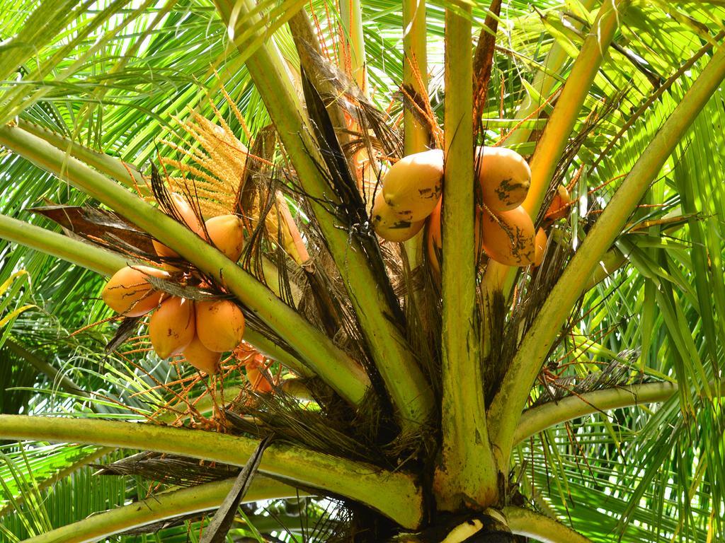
how far away is the yellow coconut at pixel x=415, y=184 from the camera in this shot
Use cm. Digits only.
313
How far does the camera sit from the bunch of coconut at pixel x=178, y=311 in cm? Digits only.
350
how far the yellow coconut at pixel x=415, y=184 from the coconut stalk at pixel x=459, y=294
Use cm. Digits only.
33
camera to the coconut stalk at pixel x=459, y=294 distance pls
Use cm. Digits only.
324
what is distance of the point at x=196, y=439 to the camera
Use cm. Digits only.
338
Give the depth of the point at x=202, y=278 relative to the camera. Use cm. Digits only.
354
The point at x=520, y=172 is how far from the camera in cm? Digits only.
314
